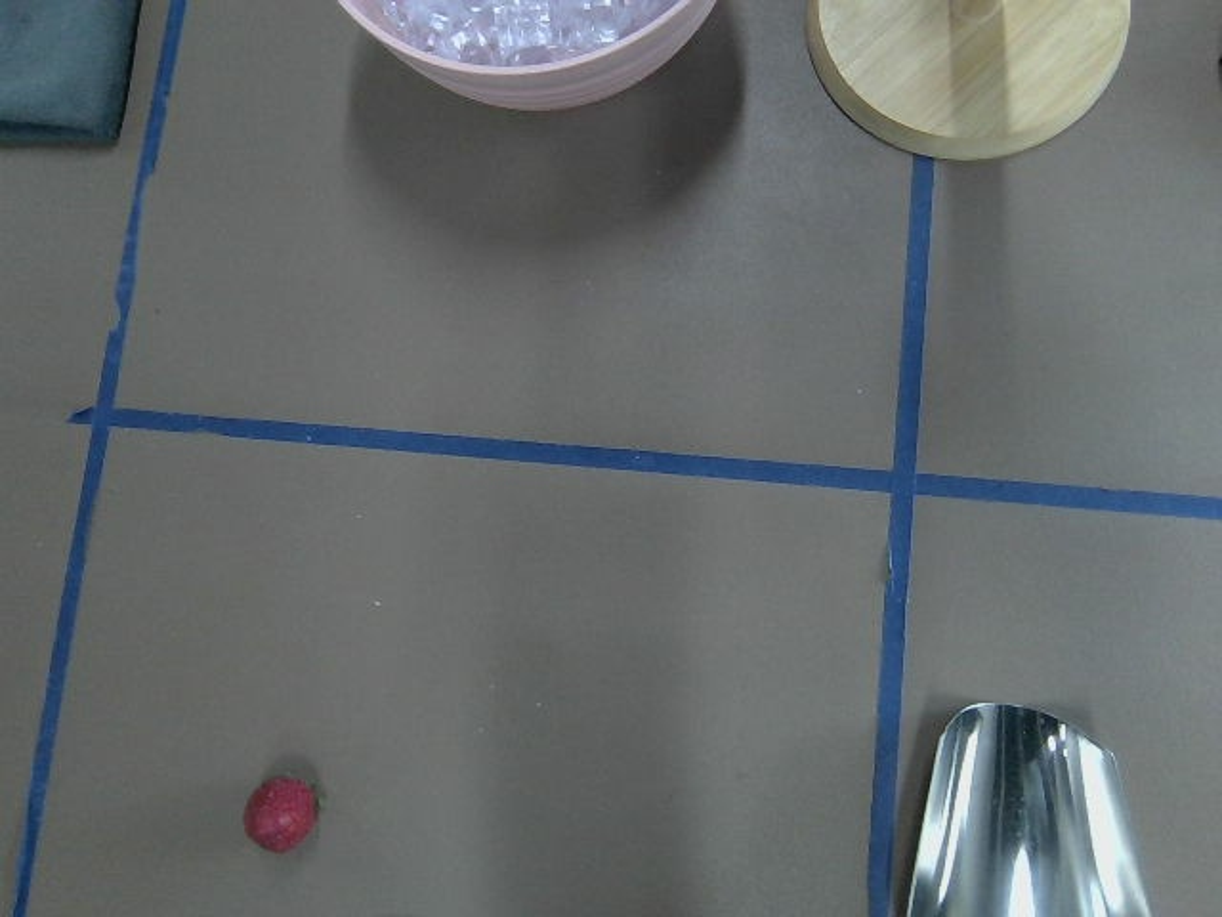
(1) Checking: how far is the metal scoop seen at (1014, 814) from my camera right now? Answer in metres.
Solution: 0.37
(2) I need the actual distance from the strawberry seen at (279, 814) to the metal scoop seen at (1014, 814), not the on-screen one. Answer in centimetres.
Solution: 32
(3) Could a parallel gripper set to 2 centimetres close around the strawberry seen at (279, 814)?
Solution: no
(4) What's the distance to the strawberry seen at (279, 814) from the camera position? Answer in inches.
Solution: 15
